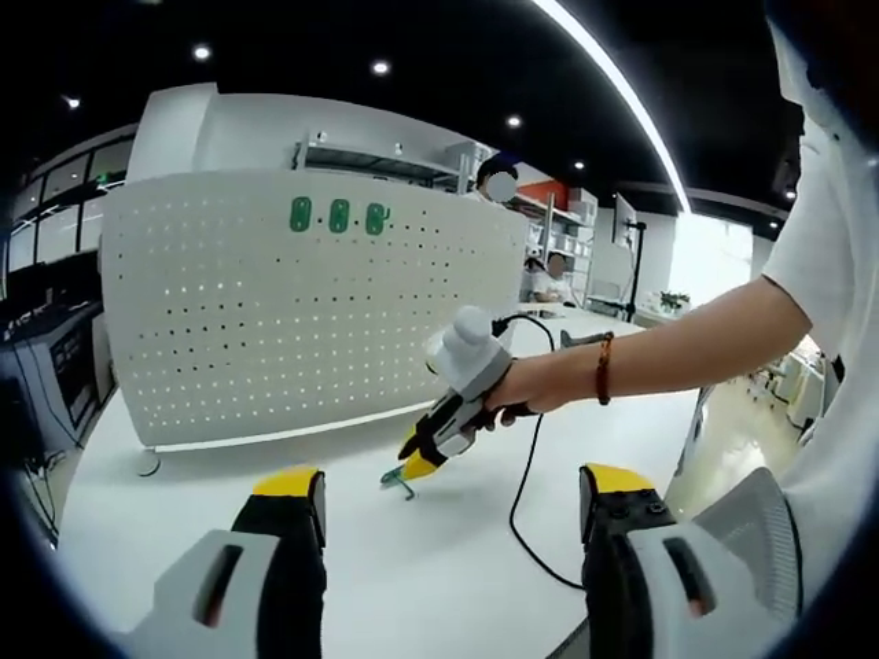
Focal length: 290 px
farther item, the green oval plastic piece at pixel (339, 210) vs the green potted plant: The green potted plant.
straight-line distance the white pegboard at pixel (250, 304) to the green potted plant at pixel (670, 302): 4210 millimeters.
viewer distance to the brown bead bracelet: 237 millimeters.
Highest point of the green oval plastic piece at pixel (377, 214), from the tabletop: 329 millimeters.
